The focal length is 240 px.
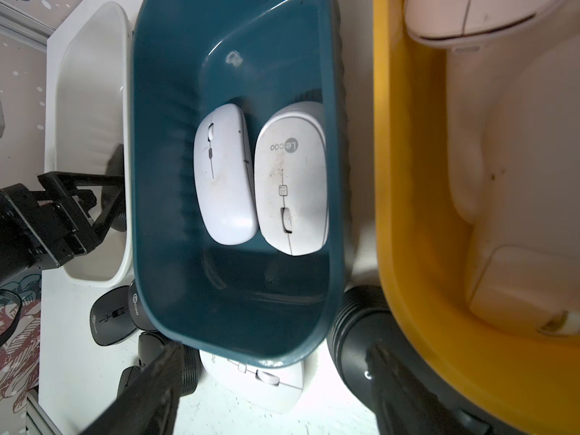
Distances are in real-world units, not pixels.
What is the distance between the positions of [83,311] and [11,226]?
269 millimetres

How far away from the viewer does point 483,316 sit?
117mm

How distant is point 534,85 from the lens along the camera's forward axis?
8.7cm

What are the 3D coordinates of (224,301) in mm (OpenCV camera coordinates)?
(-55, 65, 201)

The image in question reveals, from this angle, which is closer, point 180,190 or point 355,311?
point 355,311

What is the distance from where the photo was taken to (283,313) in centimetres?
16.9

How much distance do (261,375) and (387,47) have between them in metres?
0.193

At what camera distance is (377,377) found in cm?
8.8

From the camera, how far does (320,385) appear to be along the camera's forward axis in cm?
18.0

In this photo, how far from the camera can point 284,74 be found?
19.1cm

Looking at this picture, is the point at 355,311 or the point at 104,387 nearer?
the point at 355,311

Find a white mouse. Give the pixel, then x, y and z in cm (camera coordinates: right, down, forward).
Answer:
[257, 380], at (-2.4, 10.9, 17.6)

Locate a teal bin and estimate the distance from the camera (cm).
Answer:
[170,188], 20.6 cm

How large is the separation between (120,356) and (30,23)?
0.659m

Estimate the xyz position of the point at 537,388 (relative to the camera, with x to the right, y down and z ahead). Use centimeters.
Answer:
(8.2, 5.3, 8.7)

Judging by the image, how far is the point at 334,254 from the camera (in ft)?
0.345

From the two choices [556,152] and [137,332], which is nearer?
[556,152]

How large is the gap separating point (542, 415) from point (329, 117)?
11.4 centimetres

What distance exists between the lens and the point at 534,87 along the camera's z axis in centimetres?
8.7
